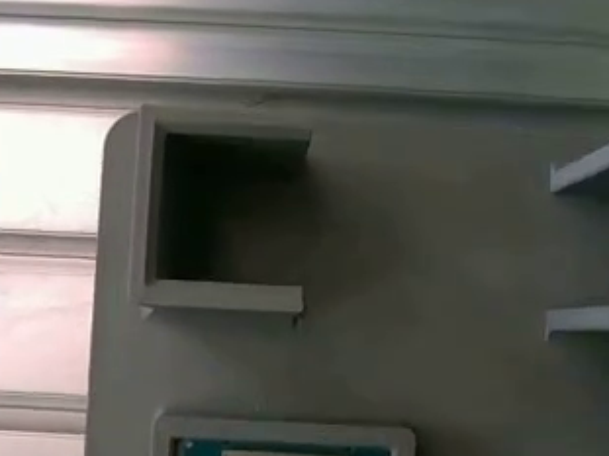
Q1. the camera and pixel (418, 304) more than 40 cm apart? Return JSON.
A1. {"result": false}

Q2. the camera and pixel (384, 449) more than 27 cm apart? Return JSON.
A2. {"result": false}

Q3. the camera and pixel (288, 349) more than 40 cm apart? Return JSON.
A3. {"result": false}

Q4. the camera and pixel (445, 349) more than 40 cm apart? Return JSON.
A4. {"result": false}

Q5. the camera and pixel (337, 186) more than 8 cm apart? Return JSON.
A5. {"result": true}

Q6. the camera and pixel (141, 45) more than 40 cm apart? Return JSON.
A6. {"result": false}

